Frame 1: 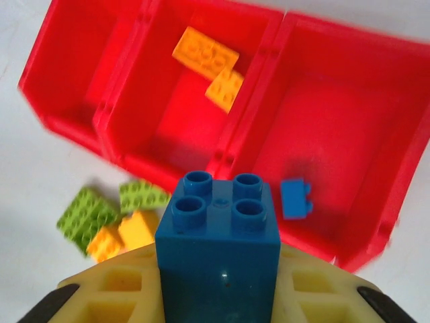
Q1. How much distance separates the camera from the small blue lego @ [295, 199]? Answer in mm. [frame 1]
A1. 229

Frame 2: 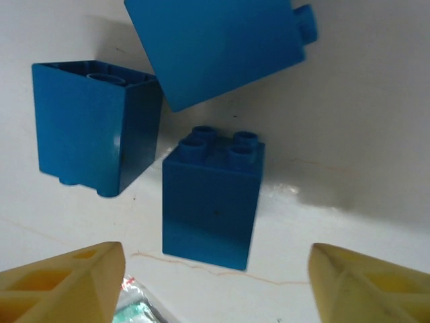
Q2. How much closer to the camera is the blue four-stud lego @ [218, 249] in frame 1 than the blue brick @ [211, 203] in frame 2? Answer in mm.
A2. 22

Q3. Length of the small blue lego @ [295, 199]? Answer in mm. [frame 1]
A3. 34

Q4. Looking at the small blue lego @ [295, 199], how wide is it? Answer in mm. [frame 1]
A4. 22

